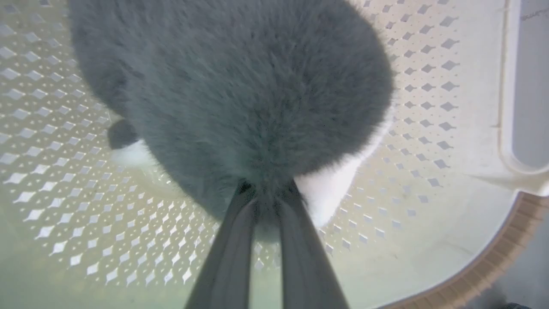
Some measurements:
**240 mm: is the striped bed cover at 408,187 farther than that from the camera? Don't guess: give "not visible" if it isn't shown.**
not visible

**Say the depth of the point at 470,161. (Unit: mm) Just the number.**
126

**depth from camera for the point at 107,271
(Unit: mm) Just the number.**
133

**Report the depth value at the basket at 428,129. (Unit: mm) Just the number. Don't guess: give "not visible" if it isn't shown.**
152

